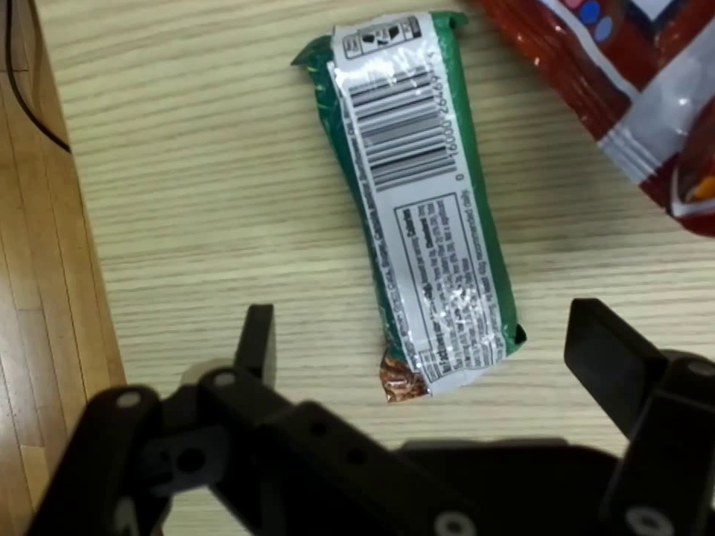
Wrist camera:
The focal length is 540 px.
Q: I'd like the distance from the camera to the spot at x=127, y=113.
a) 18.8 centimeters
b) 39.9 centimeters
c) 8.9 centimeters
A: a)
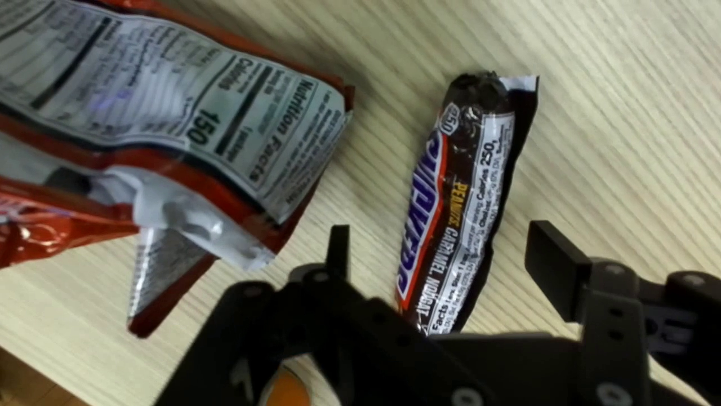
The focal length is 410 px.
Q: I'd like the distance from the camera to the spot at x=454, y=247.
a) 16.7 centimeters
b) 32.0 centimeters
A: a)
